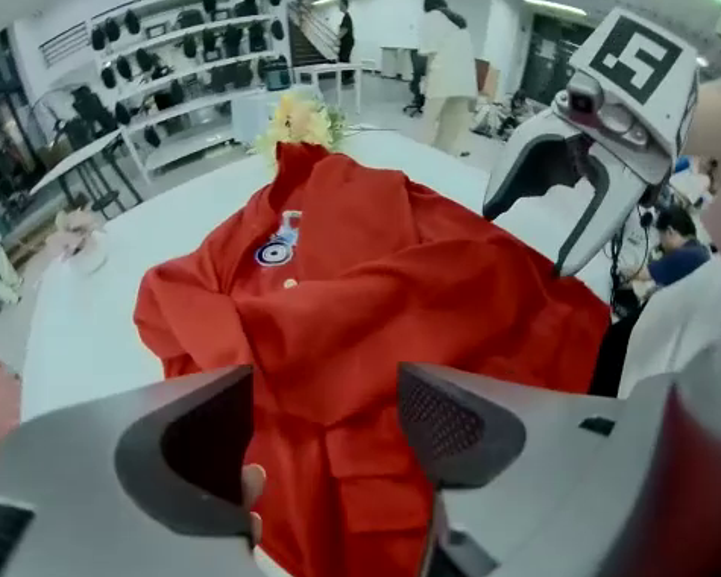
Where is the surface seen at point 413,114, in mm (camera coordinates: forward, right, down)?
(2921, 905, -2650)

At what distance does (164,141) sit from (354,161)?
11.697 feet

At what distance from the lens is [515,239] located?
245 mm

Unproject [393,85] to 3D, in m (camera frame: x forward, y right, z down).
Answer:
(3.948, 0.895, -4.482)

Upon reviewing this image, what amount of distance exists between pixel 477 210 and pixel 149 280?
407mm

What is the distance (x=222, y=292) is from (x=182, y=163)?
3.018 m

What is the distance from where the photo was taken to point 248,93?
1531 millimetres

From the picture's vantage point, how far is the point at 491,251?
219 mm

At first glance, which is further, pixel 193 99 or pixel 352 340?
pixel 193 99

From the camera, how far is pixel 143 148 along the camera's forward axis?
5.831 ft

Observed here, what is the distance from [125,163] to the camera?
197.8cm

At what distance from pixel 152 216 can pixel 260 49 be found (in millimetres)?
2875

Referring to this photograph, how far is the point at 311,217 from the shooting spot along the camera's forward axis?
10.06 inches

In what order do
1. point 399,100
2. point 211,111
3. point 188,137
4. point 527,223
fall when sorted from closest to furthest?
point 527,223 < point 188,137 < point 211,111 < point 399,100

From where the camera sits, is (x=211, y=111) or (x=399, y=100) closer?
(x=211, y=111)

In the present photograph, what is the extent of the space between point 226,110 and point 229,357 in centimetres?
401.2

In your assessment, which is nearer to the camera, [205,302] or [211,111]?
[205,302]

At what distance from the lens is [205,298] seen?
0.174 m

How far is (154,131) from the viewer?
56.83 inches

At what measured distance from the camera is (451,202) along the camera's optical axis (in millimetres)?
282

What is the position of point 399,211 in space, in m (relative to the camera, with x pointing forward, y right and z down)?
(0.255, 0.047, -0.088)

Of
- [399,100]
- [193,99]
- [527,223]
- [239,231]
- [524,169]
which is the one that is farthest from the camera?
[399,100]

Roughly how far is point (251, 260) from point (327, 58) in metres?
6.851
